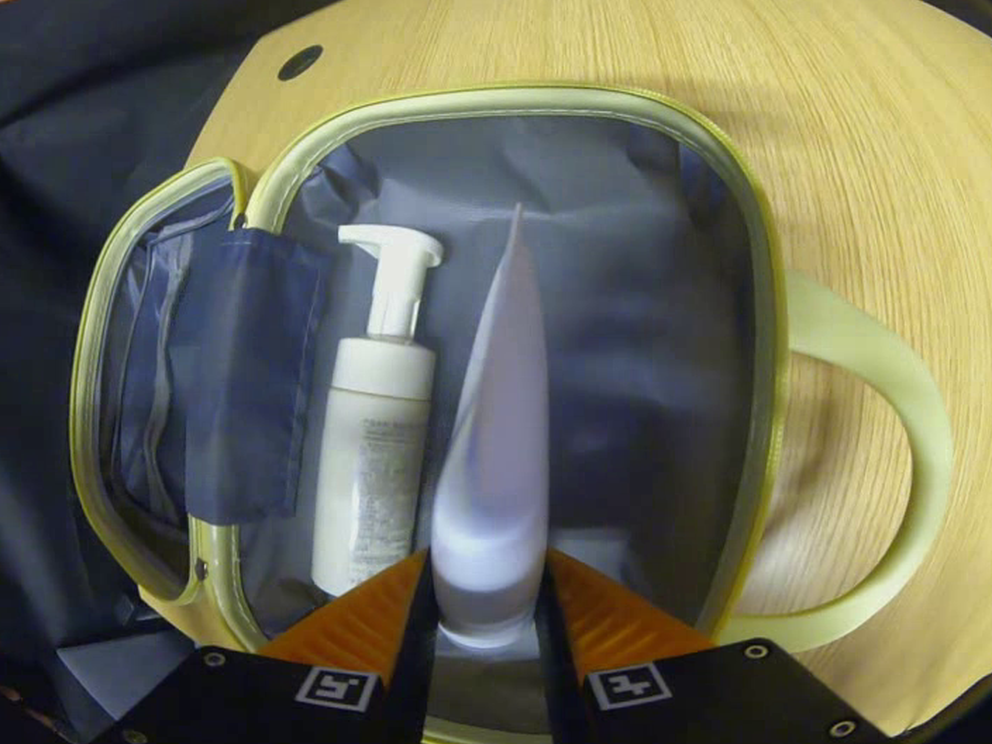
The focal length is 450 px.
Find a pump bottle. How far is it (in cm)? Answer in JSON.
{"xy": [376, 433], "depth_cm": 18.2}
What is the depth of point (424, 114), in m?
0.172
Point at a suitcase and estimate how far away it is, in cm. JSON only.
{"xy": [768, 262], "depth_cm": 10.9}
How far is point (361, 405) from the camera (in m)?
0.182
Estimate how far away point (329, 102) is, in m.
0.295
